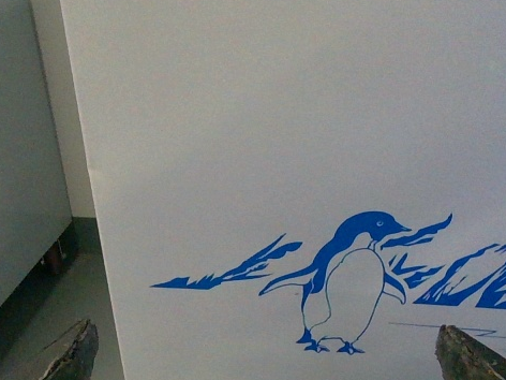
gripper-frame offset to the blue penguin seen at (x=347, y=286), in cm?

Right by 7.9 cm / down by 11.1 cm / forward by 18.0 cm.

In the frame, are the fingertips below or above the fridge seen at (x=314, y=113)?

Below.

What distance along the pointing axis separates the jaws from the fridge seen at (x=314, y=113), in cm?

Roughly 17.9 cm.

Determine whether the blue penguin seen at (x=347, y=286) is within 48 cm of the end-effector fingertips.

Yes.

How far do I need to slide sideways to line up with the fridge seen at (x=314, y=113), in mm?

Right by 42 mm.

